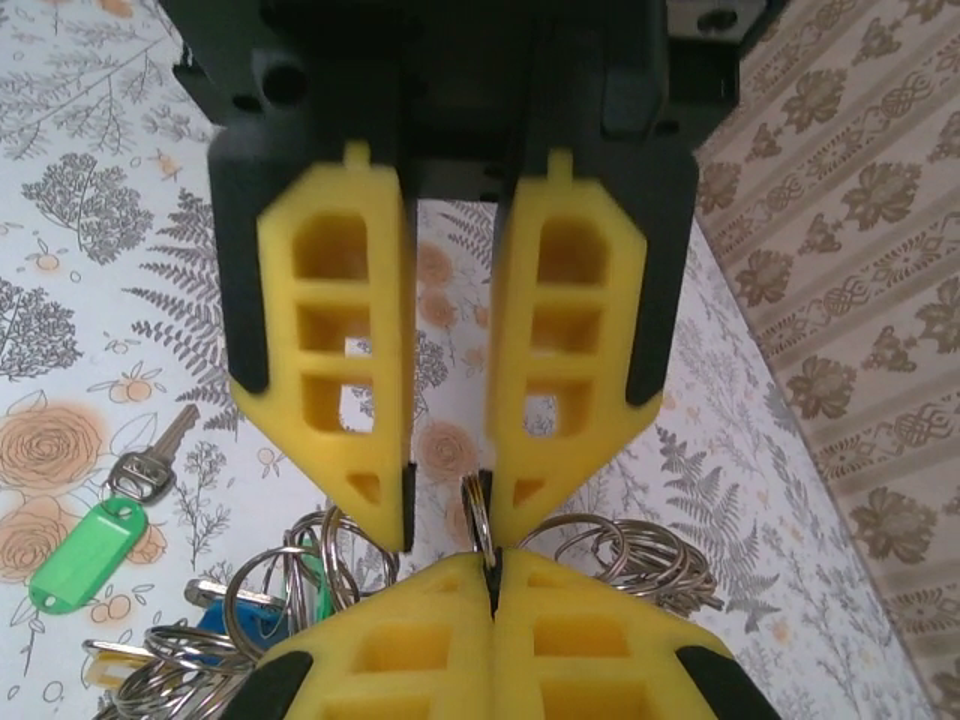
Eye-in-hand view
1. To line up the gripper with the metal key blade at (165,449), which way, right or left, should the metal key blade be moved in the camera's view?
right
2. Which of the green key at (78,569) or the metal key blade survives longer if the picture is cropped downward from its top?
the green key
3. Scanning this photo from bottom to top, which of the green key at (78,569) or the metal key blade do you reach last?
the metal key blade
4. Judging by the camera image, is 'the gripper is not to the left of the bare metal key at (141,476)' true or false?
true
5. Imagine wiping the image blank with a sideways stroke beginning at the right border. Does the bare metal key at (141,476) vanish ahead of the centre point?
no
